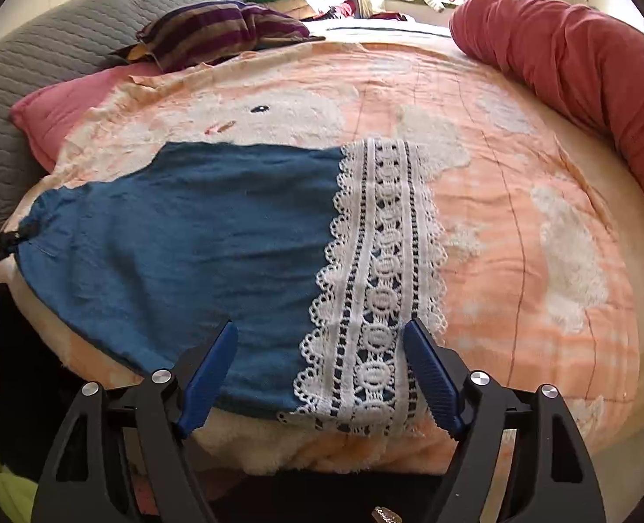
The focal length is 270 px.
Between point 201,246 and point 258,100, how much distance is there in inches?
12.90

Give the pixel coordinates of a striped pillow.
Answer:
(218,31)

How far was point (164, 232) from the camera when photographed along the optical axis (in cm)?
19.1

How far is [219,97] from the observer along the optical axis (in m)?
0.429

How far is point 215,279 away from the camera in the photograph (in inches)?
6.26

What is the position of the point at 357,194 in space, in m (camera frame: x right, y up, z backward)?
(0.025, 0.046, -0.179)

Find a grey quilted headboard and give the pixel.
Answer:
(22, 87)

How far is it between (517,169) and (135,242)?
0.374m

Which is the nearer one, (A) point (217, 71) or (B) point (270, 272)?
(B) point (270, 272)

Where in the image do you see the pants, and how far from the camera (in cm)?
(179,240), 18.2 cm

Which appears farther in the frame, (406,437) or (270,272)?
(270,272)

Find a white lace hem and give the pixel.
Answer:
(384, 284)

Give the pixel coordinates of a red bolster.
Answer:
(580, 79)

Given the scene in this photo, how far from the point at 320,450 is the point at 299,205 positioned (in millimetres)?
154

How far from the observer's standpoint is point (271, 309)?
0.477 feet

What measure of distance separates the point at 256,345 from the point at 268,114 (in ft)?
1.061

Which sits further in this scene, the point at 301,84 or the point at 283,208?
the point at 301,84

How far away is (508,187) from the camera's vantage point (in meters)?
0.194

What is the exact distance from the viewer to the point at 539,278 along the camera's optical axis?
0.437 feet

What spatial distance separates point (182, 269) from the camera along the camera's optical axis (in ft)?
0.545

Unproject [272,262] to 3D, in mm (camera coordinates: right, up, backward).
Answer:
(-30, -1, -162)

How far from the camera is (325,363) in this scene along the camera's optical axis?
0.398ft
